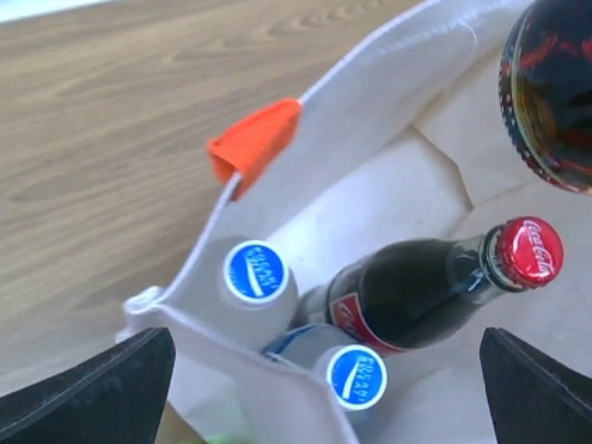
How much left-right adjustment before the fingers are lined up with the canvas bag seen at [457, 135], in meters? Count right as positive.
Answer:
0.101
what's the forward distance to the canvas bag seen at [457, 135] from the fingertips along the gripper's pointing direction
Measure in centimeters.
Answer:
31.3
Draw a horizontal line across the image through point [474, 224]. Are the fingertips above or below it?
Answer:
below
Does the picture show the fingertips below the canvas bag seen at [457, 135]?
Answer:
yes
